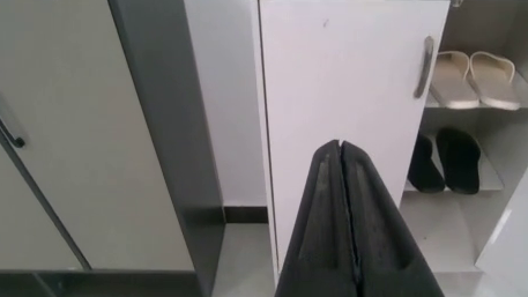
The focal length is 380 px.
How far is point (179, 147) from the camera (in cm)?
74.9
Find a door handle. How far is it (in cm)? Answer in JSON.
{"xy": [16, 141], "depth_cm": 62.3}
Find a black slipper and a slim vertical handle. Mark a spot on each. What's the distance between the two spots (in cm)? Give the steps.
Black slipper: at (458, 147), depth ≈ 87.3 cm
Slim vertical handle: at (419, 91), depth ≈ 56.9 cm
Offset in the image plane ≈ 19.0 cm
Depth offset = 87.3 − 56.9 = 30.4 cm
Distance = √(offset in the image plane² + depth offset²) = √(19.0² + 30.4²) = 35.8 cm
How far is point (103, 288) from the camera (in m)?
0.944
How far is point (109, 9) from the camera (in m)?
0.491
